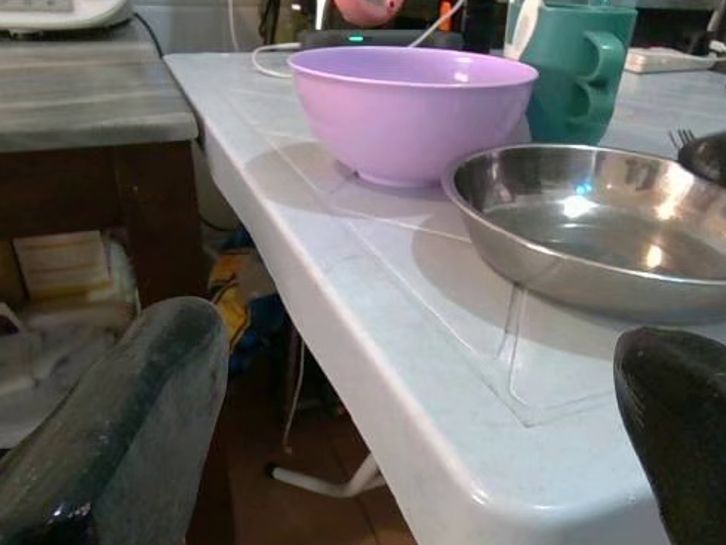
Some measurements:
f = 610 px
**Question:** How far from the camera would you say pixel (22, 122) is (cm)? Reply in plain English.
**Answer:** Pixel (22, 122) has a depth from the camera of 45.0 centimeters.

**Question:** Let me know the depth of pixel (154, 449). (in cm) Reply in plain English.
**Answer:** Pixel (154, 449) sits 7.0 centimeters from the camera.

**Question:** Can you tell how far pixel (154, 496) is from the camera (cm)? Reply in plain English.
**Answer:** From the lens, pixel (154, 496) is about 7.1 centimeters away.

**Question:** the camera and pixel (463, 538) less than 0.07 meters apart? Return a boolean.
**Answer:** false

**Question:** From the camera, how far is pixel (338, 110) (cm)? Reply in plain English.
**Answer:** In camera coordinates, pixel (338, 110) has a depth of 32.6 centimeters.

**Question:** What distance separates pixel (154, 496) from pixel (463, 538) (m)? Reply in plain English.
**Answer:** A straight line from pixel (154, 496) to pixel (463, 538) would be 0.122 meters long.

